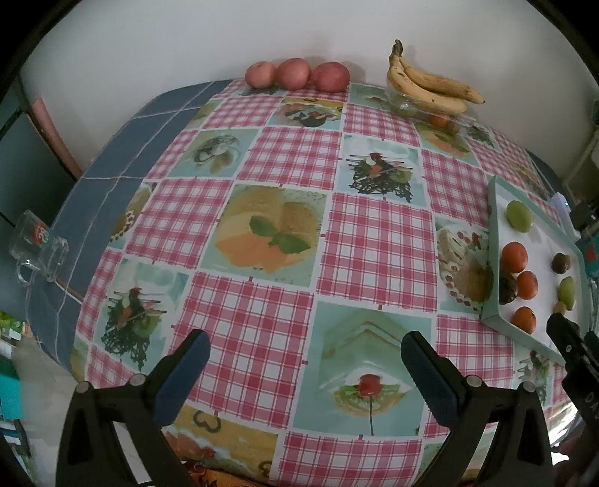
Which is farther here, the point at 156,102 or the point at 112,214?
the point at 156,102

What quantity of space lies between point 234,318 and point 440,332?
196mm

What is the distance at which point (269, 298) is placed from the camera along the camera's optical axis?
206 mm

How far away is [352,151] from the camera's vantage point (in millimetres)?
288

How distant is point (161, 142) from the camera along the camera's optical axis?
0.328 meters

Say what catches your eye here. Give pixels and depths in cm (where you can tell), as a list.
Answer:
- pink checked cloth (285, 232): 23.5 cm
- glass mug (37, 255)

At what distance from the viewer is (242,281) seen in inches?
8.40

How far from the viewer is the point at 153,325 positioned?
19.1 cm

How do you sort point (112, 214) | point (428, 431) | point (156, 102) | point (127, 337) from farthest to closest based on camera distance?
point (156, 102) > point (112, 214) > point (127, 337) > point (428, 431)

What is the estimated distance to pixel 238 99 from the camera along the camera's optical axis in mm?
369

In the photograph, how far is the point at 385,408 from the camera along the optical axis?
0.159 meters

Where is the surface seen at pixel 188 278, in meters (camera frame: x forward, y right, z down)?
(0.215, -0.118, 0.016)

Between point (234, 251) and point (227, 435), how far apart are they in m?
0.177

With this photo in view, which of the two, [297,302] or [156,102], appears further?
[156,102]

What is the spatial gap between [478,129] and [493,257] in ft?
1.295

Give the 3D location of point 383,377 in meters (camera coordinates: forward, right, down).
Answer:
(0.171, 0.069, 0.098)

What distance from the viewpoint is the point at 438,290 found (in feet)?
0.673

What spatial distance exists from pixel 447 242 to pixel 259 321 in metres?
0.222
